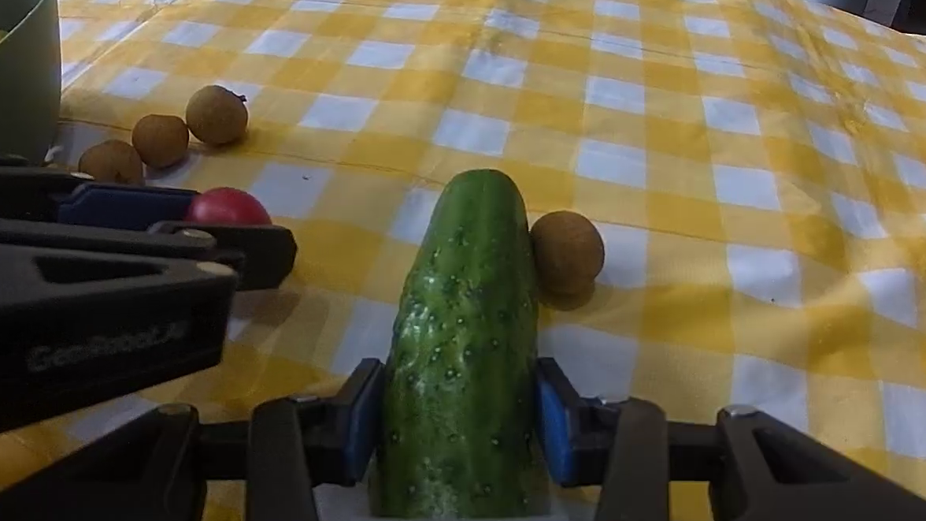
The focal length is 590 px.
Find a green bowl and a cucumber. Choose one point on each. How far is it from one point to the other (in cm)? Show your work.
Green bowl: at (5, 104), depth ≈ 17.9 cm
Cucumber: at (457, 414), depth ≈ 11.5 cm
Offset across the image ≈ 19.8 cm
Depth offset = 17.9 - 11.5 = 6.4 cm
Total distance = √(offset across the image² + depth offset²) = √(19.8² + 6.4²) = 20.8 cm
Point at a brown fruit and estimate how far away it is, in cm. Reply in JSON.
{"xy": [159, 135], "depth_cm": 23.0}
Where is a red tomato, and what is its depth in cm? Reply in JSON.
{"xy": [220, 203], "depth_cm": 17.7}
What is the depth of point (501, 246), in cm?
14.8
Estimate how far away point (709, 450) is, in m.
0.08
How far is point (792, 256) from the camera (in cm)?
21.2
